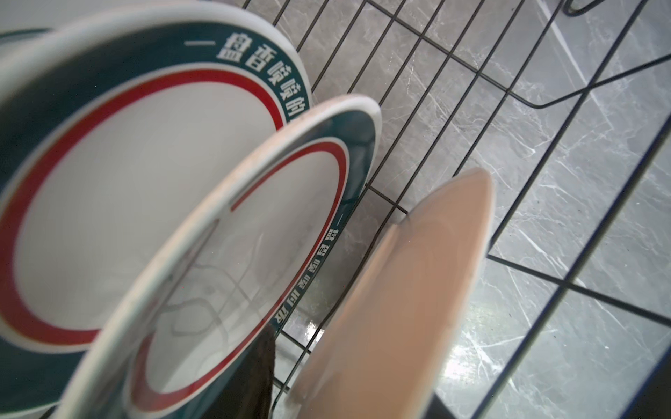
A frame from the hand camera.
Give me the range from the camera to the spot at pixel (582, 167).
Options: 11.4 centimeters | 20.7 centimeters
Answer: 20.7 centimeters
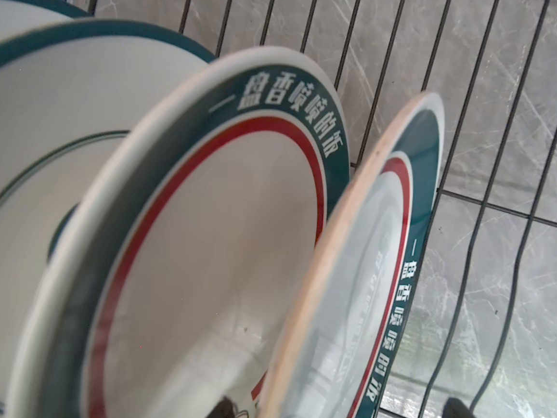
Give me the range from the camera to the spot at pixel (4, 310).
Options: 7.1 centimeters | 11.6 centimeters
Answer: 11.6 centimeters
